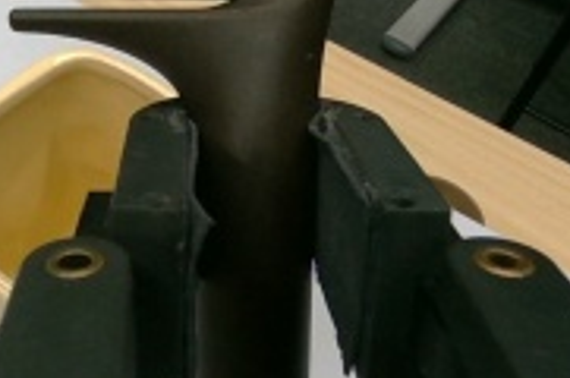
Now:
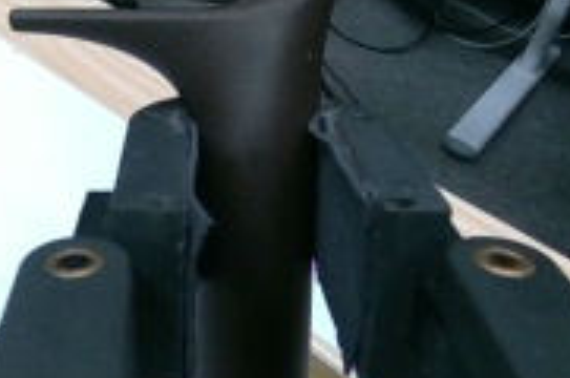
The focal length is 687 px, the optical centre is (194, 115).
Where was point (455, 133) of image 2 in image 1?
[392, 33]
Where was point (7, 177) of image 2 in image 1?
out of view
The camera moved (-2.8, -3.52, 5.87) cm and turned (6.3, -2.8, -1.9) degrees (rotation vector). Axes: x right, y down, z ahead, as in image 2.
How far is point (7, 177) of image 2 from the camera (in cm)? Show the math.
Same point in image 1: out of view, so can't triangulate
Estimated depth: about 32.9 cm
